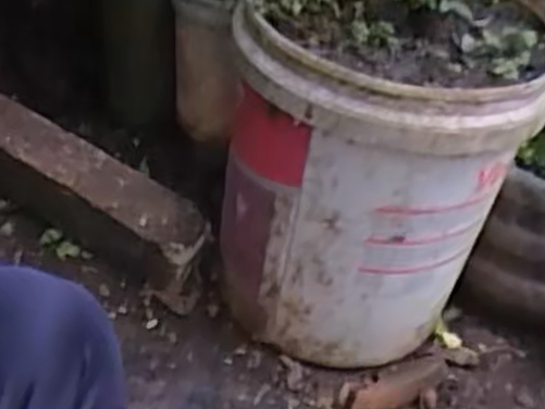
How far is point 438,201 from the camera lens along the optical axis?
2.690 ft

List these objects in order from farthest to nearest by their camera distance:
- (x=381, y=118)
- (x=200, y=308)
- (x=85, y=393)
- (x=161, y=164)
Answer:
(x=161, y=164)
(x=200, y=308)
(x=381, y=118)
(x=85, y=393)

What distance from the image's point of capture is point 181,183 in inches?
44.93

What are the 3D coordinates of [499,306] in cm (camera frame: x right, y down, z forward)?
(26.9, 12.1, 105.6)

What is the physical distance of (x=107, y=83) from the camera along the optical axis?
121.9cm

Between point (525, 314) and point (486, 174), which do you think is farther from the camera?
point (525, 314)

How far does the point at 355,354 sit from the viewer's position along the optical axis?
0.982 m

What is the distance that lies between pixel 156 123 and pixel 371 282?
1.447 ft

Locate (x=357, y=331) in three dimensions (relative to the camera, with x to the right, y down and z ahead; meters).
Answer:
(0.090, 0.135, 0.936)

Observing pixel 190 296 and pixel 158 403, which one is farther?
pixel 190 296

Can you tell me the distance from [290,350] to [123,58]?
0.476 m

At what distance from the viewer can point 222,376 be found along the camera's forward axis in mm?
940

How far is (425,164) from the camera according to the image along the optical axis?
0.777m

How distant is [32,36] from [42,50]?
27mm

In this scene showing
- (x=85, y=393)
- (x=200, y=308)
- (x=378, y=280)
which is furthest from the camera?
(x=200, y=308)

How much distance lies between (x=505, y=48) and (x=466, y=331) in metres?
0.364

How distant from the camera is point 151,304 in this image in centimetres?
100.1

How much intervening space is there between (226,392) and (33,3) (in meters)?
0.639

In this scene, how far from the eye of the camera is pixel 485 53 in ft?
2.751

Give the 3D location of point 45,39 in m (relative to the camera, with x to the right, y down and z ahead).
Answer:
(-0.329, -0.239, 1.242)

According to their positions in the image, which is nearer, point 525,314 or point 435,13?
point 435,13

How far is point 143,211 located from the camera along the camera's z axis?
992 millimetres
